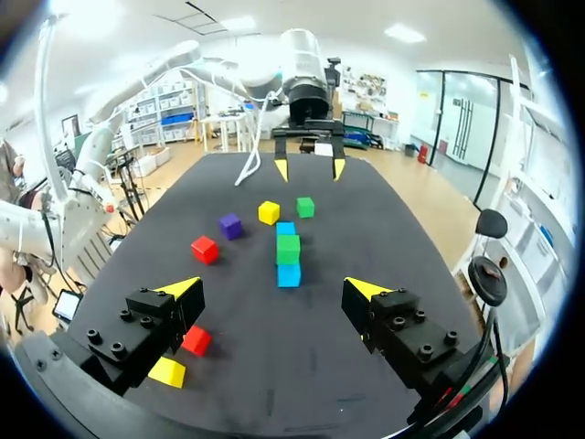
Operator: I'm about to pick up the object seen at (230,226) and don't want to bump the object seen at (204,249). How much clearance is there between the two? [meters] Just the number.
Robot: 0.039
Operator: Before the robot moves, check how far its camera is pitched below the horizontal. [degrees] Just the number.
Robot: 36
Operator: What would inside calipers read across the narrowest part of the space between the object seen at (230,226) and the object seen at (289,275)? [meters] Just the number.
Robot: 0.117
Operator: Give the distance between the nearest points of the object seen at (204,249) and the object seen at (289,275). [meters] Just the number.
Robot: 0.102
